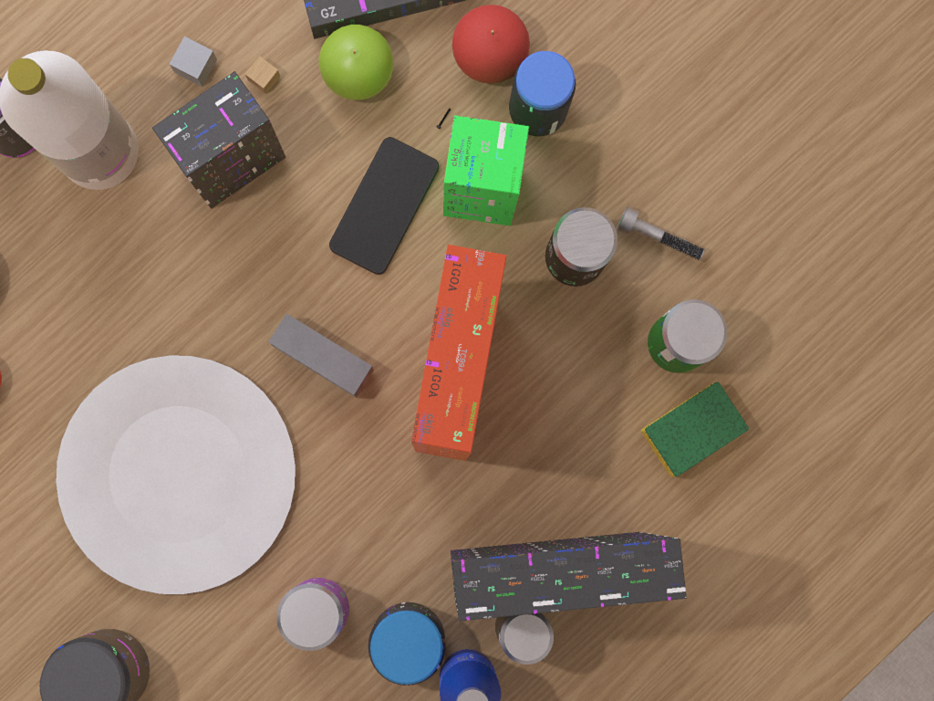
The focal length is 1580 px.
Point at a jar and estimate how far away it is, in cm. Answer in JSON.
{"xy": [407, 643], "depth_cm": 158.8}
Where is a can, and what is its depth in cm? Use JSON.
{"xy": [581, 246], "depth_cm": 160.5}
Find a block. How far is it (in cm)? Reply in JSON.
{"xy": [192, 61], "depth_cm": 170.4}
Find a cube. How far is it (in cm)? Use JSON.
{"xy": [263, 75], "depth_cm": 171.3}
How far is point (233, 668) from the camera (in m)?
1.679
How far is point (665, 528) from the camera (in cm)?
170.2
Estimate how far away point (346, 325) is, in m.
1.715
